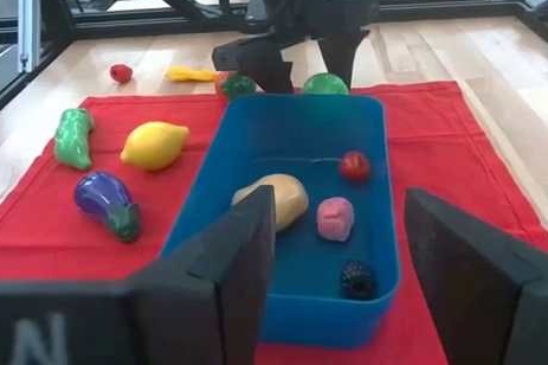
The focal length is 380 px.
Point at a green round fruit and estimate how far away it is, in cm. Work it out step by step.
Pixel: (323, 84)
Edge pixels: (304, 84), (345, 84)
Span in the image = 345 - 304 = 41 px
Real span ≈ 4.0 cm
Distance = focal length · real span / span in the image = 380 · 4.0 / 41 = 37.1 cm
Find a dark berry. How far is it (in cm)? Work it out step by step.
Pixel: (358, 276)
Edge pixels: (341, 280), (374, 280)
Span in the image = 374 - 341 = 33 px
Real span ≈ 2.1 cm
Distance = focal length · real span / span in the image = 380 · 2.1 / 33 = 24.2 cm
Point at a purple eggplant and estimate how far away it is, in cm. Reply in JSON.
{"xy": [105, 204], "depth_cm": 29.3}
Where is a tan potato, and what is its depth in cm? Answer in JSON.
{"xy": [292, 199], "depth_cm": 27.8}
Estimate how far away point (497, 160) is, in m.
0.34
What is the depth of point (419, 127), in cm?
38.7
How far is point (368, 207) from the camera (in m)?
0.31
